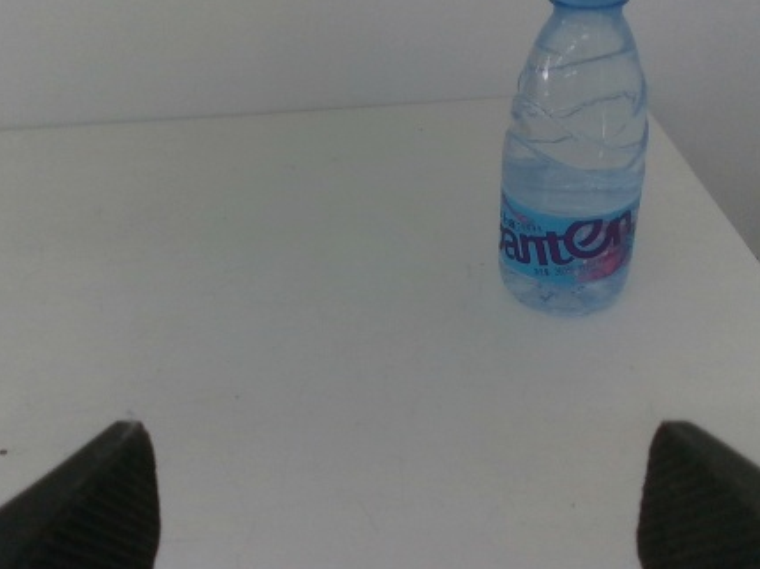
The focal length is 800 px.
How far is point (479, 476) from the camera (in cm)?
32.5
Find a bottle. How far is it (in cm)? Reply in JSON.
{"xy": [575, 145], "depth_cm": 35.9}
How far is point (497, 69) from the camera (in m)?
0.625
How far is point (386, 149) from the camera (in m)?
0.576
